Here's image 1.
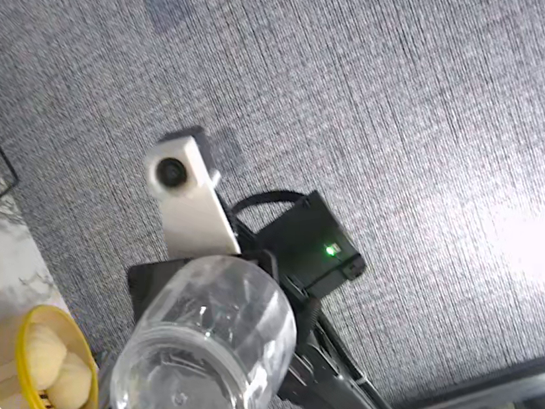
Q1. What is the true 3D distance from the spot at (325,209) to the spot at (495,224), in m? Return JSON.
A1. {"estimate_m": 0.538}

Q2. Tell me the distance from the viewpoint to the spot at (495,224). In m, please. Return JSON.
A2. {"estimate_m": 0.809}

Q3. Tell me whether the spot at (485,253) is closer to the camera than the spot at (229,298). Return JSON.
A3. {"estimate": false}

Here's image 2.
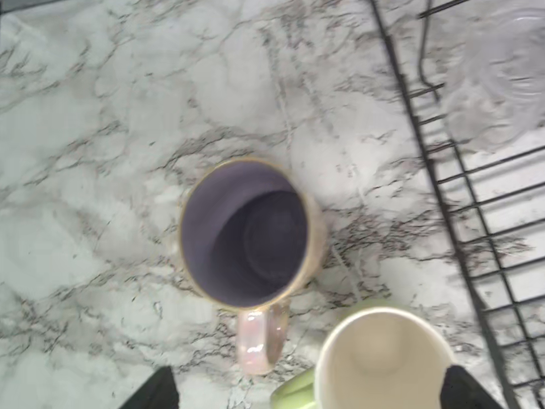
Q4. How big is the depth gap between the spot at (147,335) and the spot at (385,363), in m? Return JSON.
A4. {"estimate_m": 0.062}

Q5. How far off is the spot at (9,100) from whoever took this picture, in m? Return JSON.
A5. {"estimate_m": 0.418}

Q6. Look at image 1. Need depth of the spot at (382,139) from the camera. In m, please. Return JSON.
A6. {"estimate_m": 0.771}

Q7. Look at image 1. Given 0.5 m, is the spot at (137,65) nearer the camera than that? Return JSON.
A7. {"estimate": false}

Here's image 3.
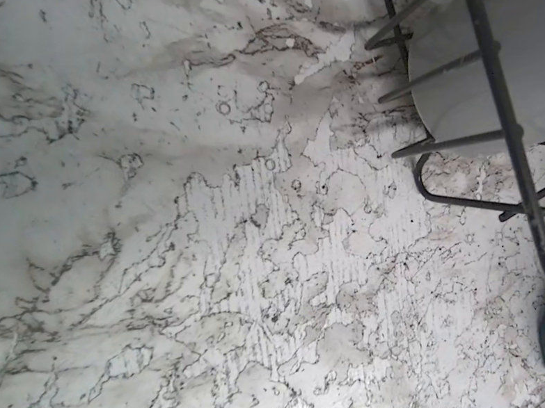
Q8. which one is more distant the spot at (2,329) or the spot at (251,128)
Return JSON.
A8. {"estimate": "spot at (251,128)"}

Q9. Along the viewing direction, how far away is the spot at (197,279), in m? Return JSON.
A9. {"estimate_m": 0.218}

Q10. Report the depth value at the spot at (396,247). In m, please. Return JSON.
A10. {"estimate_m": 0.256}

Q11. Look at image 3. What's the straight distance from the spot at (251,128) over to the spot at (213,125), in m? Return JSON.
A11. {"estimate_m": 0.017}

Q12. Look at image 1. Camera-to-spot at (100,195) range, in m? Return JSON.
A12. {"estimate_m": 0.740}

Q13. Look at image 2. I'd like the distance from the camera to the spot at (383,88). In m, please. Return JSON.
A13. {"estimate_m": 0.308}

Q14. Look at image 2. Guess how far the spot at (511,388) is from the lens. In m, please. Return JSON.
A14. {"estimate_m": 0.155}

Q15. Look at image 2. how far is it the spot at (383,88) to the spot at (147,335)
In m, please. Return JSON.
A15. {"estimate_m": 0.318}

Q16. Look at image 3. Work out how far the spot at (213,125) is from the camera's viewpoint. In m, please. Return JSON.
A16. {"estimate_m": 0.225}

